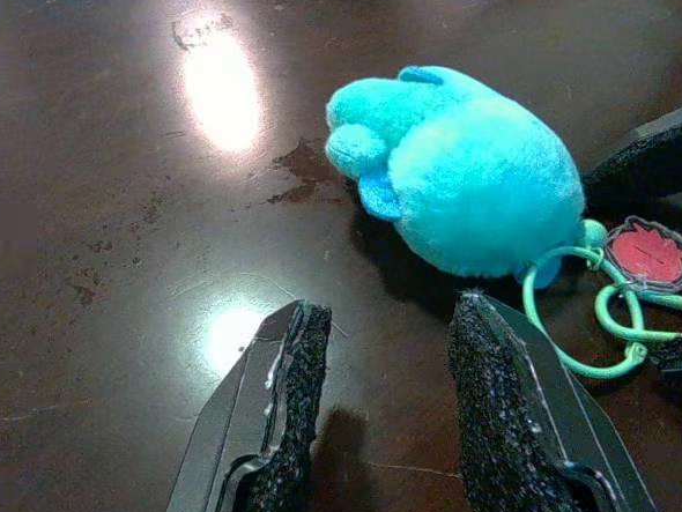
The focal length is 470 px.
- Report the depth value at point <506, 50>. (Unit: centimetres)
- 23.7 cm
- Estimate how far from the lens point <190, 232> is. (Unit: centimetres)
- 17.2 cm
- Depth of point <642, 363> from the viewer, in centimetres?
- 14.1 cm
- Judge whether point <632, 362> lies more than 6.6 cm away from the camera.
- yes
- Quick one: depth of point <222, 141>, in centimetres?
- 20.4 cm
